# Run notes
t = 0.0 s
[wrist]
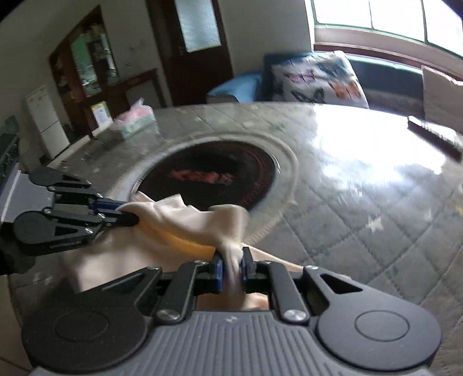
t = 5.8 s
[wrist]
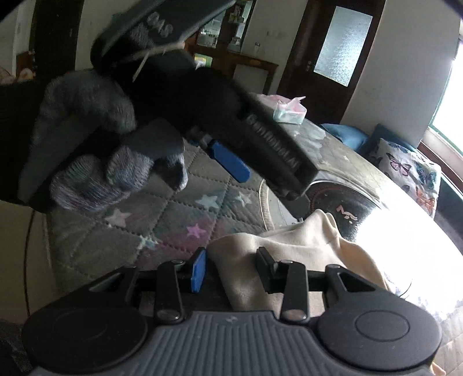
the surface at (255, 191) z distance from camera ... 26.5 centimeters.
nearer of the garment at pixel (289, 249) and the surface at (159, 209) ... The garment at pixel (289, 249).
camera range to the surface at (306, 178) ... 11.4 centimeters.
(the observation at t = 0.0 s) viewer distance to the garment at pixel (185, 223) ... 17.6 centimeters.
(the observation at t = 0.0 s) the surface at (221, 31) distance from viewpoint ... 158.1 centimeters.
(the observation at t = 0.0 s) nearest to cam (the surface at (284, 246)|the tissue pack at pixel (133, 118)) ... The surface at (284, 246).
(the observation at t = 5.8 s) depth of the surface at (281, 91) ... 225.3 centimeters.
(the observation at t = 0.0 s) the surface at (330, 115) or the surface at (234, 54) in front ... The surface at (330, 115).
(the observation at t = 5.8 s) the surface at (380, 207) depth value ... 34.2 centimeters.
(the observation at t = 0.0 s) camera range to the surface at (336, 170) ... 27.6 centimeters.
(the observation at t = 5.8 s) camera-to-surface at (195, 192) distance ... 23.5 centimeters.
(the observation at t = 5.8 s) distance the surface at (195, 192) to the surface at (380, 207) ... 34.4 centimeters.
